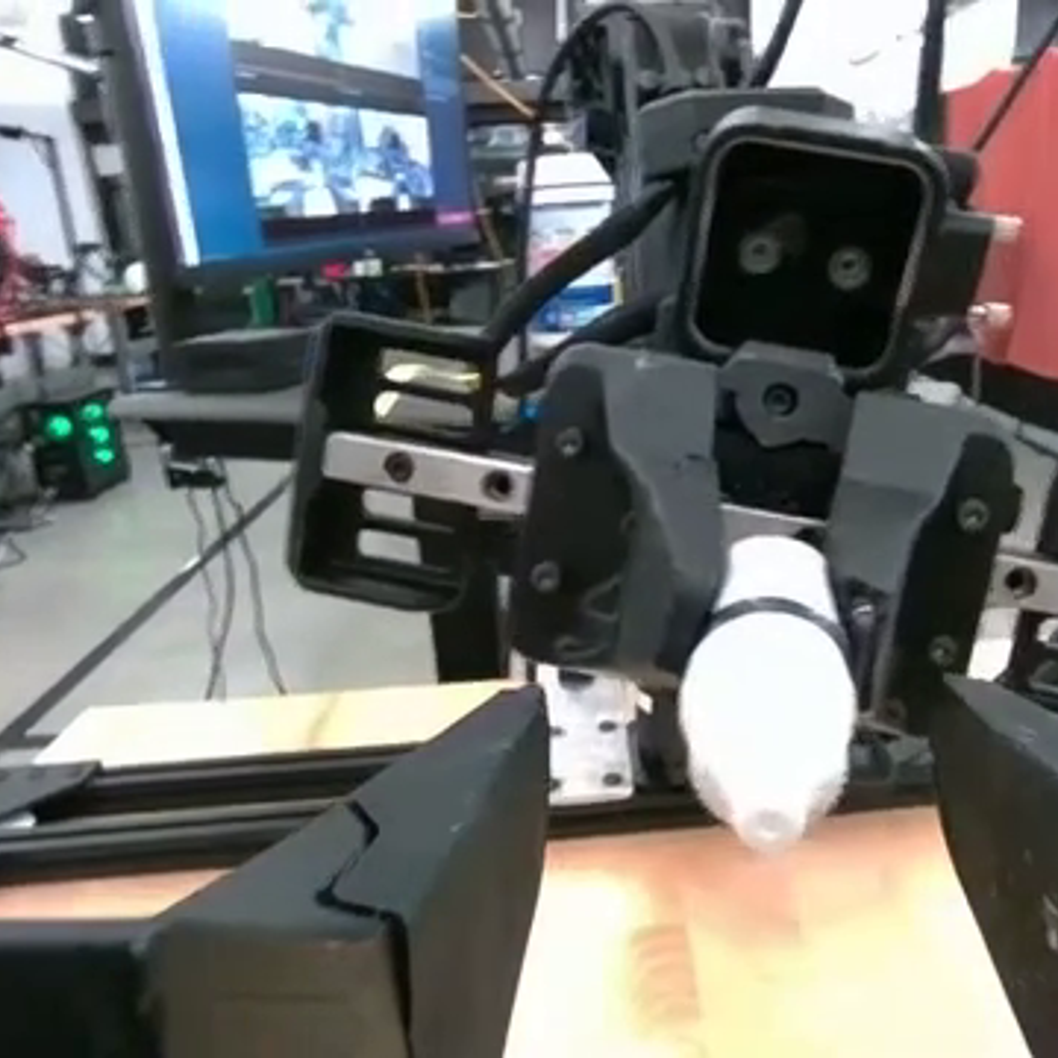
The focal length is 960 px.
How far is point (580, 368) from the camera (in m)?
0.17
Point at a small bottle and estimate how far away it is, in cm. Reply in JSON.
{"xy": [765, 695], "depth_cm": 9.2}
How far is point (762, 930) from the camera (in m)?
0.40
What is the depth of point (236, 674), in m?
2.53
